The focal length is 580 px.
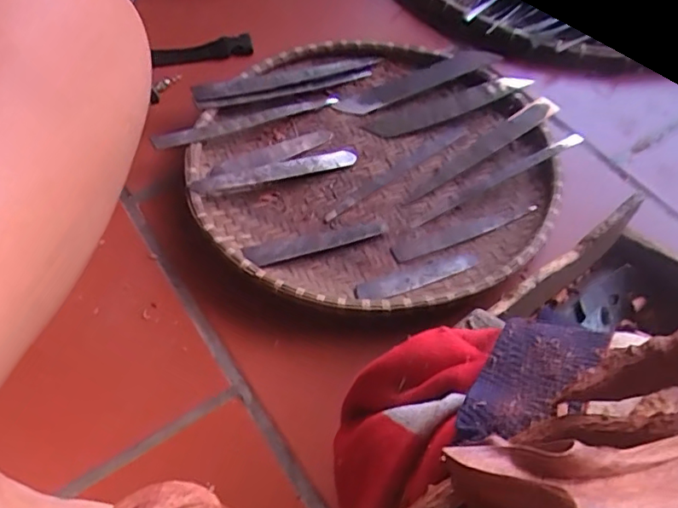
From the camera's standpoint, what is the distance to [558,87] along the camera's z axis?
1.844 feet

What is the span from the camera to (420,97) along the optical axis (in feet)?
1.919

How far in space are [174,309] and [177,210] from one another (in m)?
0.090

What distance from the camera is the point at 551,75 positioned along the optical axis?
57.8 centimetres

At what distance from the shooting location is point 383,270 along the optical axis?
1.614 ft

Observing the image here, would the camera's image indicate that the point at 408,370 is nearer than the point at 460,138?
Yes

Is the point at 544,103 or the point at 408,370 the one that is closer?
the point at 408,370

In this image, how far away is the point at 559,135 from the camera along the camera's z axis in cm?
53.5

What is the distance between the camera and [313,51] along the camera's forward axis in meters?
0.599

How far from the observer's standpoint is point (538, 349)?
0.278m

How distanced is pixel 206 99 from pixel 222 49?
9.8 centimetres

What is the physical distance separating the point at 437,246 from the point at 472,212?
0.052m

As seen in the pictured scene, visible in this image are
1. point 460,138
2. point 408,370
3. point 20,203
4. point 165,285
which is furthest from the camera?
point 460,138

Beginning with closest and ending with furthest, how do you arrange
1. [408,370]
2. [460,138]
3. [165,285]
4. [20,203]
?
[20,203] → [408,370] → [165,285] → [460,138]

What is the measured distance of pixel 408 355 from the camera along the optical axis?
30.6 cm

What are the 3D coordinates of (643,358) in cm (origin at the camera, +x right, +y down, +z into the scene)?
(10.9, 3.7, 20.6)

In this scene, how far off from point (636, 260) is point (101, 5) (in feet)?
1.211

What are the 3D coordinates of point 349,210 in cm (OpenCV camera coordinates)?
(0.9, -4.0, 52.7)

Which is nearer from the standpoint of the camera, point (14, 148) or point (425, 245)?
point (14, 148)

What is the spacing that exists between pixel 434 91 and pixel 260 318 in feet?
0.965

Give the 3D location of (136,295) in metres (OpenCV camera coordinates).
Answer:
(-0.171, 0.035, 0.486)

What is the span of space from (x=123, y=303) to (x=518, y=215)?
0.350m

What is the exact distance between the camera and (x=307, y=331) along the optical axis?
451 mm
